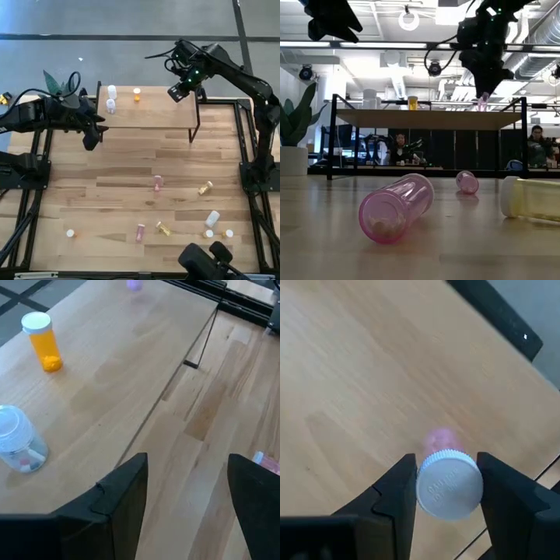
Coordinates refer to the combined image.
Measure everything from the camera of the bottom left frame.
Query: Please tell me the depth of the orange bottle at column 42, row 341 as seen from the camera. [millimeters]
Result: About 253mm.
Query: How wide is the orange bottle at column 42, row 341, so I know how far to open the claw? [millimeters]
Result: Roughly 24mm.
